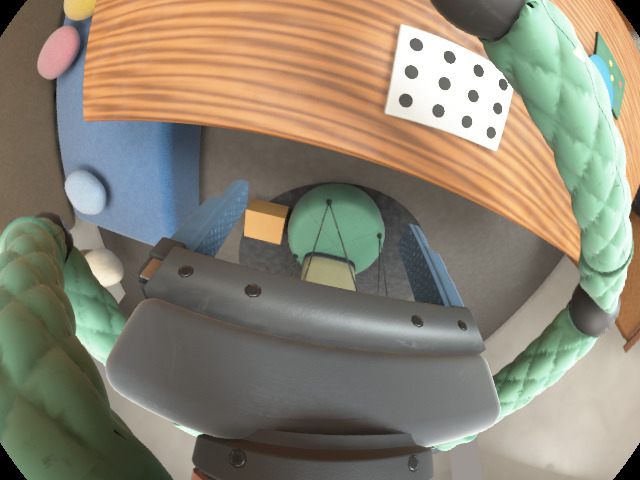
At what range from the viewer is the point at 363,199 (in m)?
1.094

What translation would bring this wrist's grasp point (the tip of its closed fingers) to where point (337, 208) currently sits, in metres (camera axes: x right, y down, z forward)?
(0.075, -0.129, 0.897)

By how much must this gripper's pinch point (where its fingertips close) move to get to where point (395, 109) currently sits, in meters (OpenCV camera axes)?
(0.104, -0.173, 0.131)

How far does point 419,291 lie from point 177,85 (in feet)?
1.442

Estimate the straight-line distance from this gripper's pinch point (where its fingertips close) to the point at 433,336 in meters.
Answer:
0.107

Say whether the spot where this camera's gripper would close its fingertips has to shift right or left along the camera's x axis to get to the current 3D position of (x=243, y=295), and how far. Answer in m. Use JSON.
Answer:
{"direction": "left", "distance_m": 0.026}

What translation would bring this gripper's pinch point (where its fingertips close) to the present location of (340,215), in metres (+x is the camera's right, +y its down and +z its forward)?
(0.091, -0.098, 0.918)

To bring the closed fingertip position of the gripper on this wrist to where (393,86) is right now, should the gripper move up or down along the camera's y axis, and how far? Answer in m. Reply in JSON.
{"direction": "up", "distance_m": 0.201}

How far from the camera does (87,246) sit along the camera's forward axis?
1.367 metres

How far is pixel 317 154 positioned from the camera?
111.3 cm

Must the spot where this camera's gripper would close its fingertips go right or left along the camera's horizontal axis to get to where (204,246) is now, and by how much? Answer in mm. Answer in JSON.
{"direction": "left", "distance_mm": 56}

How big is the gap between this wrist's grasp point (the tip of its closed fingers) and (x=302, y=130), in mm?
228

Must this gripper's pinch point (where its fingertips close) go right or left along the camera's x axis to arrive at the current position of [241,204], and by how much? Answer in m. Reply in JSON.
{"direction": "left", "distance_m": 0.054}

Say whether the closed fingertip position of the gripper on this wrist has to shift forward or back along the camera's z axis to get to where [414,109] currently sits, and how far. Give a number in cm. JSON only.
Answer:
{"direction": "forward", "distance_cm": 12.7}

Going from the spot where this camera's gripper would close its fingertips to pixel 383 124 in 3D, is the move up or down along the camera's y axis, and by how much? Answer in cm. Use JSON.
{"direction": "up", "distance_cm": 15.8}

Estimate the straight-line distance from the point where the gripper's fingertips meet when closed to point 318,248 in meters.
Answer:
1.039

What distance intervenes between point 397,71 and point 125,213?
1.413 m

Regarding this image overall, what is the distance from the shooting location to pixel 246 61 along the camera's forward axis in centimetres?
25.5

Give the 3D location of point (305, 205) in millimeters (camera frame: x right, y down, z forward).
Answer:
(-71, -169, 1107)

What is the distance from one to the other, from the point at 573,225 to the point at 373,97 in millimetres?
675
